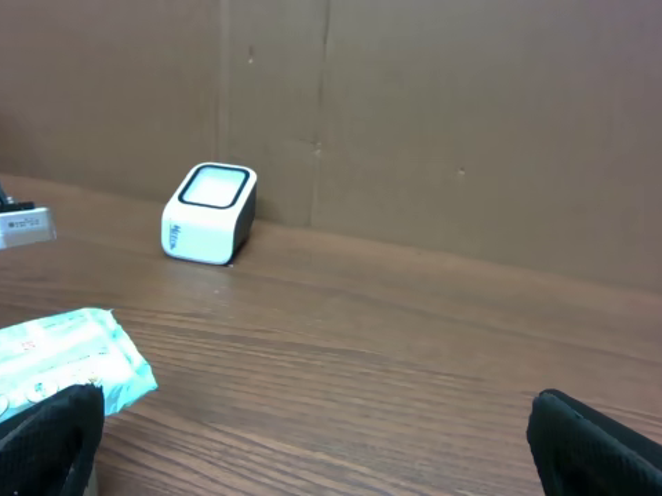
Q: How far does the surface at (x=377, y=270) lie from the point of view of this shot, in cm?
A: About 55 cm.
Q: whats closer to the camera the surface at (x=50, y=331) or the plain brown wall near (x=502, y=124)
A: The surface at (x=50, y=331).
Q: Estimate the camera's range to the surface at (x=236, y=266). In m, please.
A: About 0.53 m.
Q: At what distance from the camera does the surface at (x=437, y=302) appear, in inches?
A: About 20 in.
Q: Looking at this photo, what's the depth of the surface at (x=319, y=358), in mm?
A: About 393 mm.
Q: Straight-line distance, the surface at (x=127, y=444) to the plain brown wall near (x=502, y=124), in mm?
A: About 507 mm.
